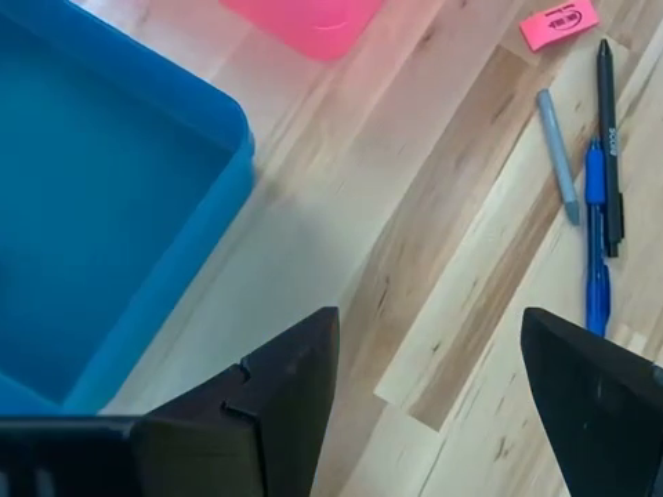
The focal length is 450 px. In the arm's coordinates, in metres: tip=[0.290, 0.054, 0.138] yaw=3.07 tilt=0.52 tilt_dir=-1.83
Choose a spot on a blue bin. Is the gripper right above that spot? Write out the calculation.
Blue bin: pixel (105, 144)
Where the gripper would land: (389, 327)
Offset right in the image: about -0.164 m
Offset up in the image: about 0.105 m
Image right, in the arm's axes = (cos(yaw), sin(yaw)) = (cos(3.07), sin(3.07)) = (-0.997, 0.072)
Image up, in the arm's axes = (-sin(yaw), cos(yaw)) = (-0.072, -0.997)
Move = offset right * image right + offset up * image up = -0.164 * (-0.997, 0.072) + 0.105 * (-0.072, -0.997) = (0.156, -0.116) m
Target = tip + move = (0.290, 0.054) + (0.156, -0.116) = (0.446, -0.062) m
Distance to move = sqrt(0.156^2 + (-0.116)^2) = 0.194 m
Lined up (within 0.02 m)? 0.194 >= 0.02, so no
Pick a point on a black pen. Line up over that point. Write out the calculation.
Black pen: pixel (613, 227)
Where the gripper would land: (389, 327)
Offset right in the image: about 0.139 m
Offset up in the image: about 0.061 m
Image right, in the arm's axes = (cos(yaw), sin(yaw)) = (cos(3.07), sin(3.07)) = (-0.997, 0.072)
Image up, in the arm's axes = (-sin(yaw), cos(yaw)) = (-0.072, -0.997)
Move = offset right * image right + offset up * image up = 0.139 * (-0.997, 0.072) + 0.061 * (-0.072, -0.997) = (-0.143, -0.051) m
Target = tip + move = (0.290, 0.054) + (-0.143, -0.051) = (0.147, 0.003) m
Distance to move = sqrt((-0.143)^2 + (-0.051)^2) = 0.152 m
Lined up already (within 0.02 m)? 0.152 >= 0.02, so no
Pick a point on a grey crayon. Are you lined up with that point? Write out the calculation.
Grey crayon: pixel (543, 98)
Where the gripper would land: (389, 327)
Offset right in the image: about 0.097 m
Offset up in the image: about 0.143 m
Image right, in the arm's axes = (cos(yaw), sin(yaw)) = (cos(3.07), sin(3.07)) = (-0.997, 0.072)
Image up, in the arm's axes = (-sin(yaw), cos(yaw)) = (-0.072, -0.997)
Move = offset right * image right + offset up * image up = 0.097 * (-0.997, 0.072) + 0.143 * (-0.072, -0.997) = (-0.107, -0.136) m
Target = tip + move = (0.290, 0.054) + (-0.107, -0.136) = (0.183, -0.082) m
Distance to move = sqrt((-0.107)^2 + (-0.136)^2) = 0.173 m
Lined up (within 0.02 m)? 0.173 >= 0.02, so no
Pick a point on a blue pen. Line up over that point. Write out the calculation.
Blue pen: pixel (596, 184)
Where the gripper would land: (389, 327)
Offset right in the image: about 0.129 m
Offset up in the image: about 0.087 m
Image right, in the arm's axes = (cos(yaw), sin(yaw)) = (cos(3.07), sin(3.07)) = (-0.997, 0.072)
Image up, in the arm's axes = (-sin(yaw), cos(yaw)) = (-0.072, -0.997)
Move = offset right * image right + offset up * image up = 0.129 * (-0.997, 0.072) + 0.087 * (-0.072, -0.997) = (-0.135, -0.077) m
Target = tip + move = (0.290, 0.054) + (-0.135, -0.077) = (0.155, -0.023) m
Distance to move = sqrt((-0.135)^2 + (-0.077)^2) = 0.155 m
Lined up already (within 0.02 m)? 0.155 >= 0.02, so no
